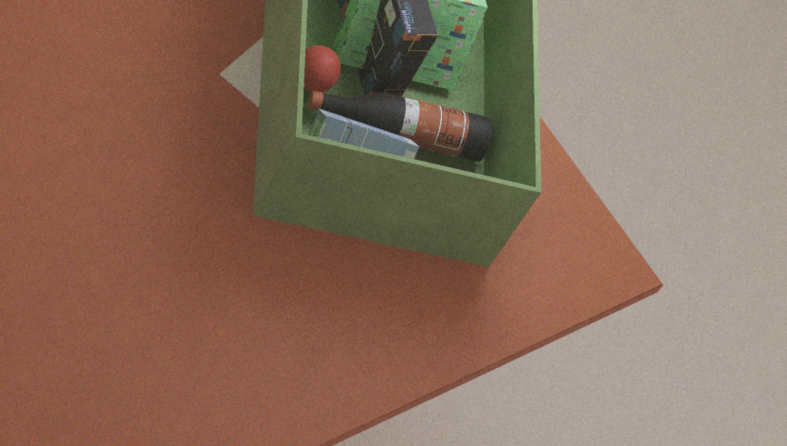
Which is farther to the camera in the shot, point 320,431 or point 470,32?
point 470,32

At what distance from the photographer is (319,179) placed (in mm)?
3977

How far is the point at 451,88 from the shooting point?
4.310 metres

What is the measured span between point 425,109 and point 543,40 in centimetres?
165.4

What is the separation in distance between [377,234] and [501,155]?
260 mm

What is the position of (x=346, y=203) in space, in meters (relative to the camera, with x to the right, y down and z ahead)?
(-0.073, -0.031, 4.026)

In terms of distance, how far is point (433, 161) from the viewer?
4.243m

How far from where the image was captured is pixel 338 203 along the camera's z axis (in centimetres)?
402.8

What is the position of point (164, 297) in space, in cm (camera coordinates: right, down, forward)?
(-34.8, 11.4, 391.7)

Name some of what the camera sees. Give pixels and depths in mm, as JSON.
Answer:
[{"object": "bottle", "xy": [414, 122], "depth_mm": 4182}]

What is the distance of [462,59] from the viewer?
428.0 cm

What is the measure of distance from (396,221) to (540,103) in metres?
1.689

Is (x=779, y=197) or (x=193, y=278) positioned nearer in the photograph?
(x=193, y=278)

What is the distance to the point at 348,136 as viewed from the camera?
4066mm

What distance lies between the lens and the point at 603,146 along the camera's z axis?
18.693ft

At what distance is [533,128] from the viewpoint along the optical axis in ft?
13.360

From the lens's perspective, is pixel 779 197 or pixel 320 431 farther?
pixel 779 197

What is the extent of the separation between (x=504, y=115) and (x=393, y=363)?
1.615 feet
